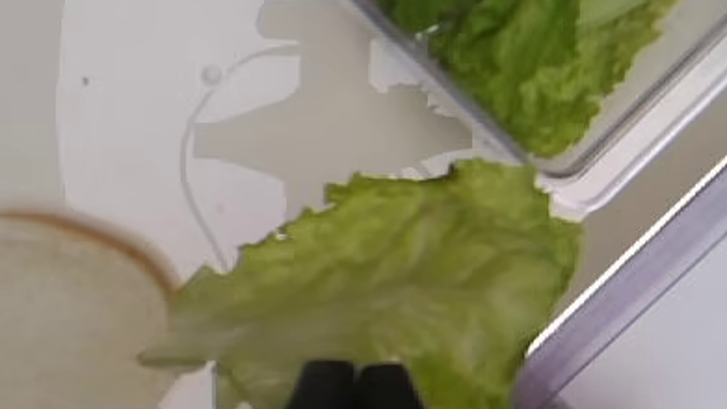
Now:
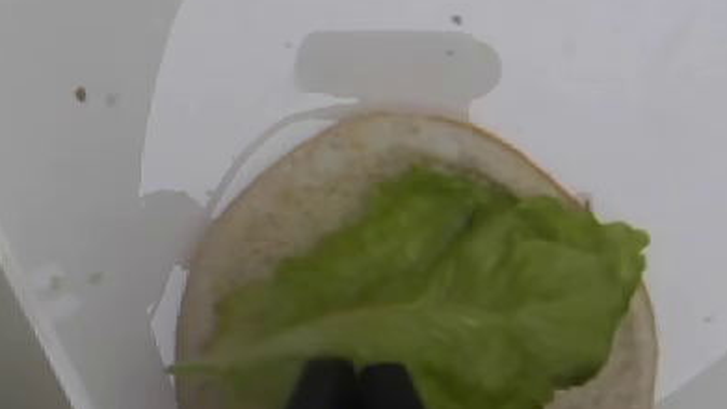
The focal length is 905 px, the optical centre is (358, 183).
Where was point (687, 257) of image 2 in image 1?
[176, 233]
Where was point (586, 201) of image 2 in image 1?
[104, 225]
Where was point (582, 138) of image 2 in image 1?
[85, 190]
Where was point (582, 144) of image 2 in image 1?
[87, 193]
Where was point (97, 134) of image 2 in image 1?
out of view
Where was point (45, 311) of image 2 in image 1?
out of view
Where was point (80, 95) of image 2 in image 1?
out of view
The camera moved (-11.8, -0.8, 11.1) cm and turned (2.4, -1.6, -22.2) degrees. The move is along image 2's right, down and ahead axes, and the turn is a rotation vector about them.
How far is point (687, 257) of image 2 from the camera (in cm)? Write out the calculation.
Same point in image 1: (176, 233)
Lens distortion: small
With the camera's turn undone = (176, 233) rotated by (-2.4, 1.6, 22.2) degrees = (189, 202)
Shift in x = 189 − 687 = -498 px
Pixels from centre = 189 − 358 = -169 px
Depth = (focal length × move right − pixels from centre × move ahead) ÷ shift = (905 × (-11.8) − (-169) × 11.1) ÷ (-498) = (-10679 − (-1875.9)) ÷ (-498) = -8803.1 ÷ (-498) = 17.7 cm
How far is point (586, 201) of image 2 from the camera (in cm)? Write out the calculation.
Same point in image 1: (104, 225)
Lens distortion: small
With the camera's turn undone = (104, 225) rotated by (-2.4, 1.6, 22.2) degrees = (126, 168)
Shift in x = 126 − 586 = -460 px
Pixels from centre = 126 − 358 = -232 px
Depth = (focal length × move right − pixels from centre × move ahead) ÷ shift = (905 × (-11.8) − (-232) × 11.1) ÷ (-460) = (-10679 − (-2575.2)) ÷ (-460) = -8103.8 ÷ (-460) = 17.6 cm
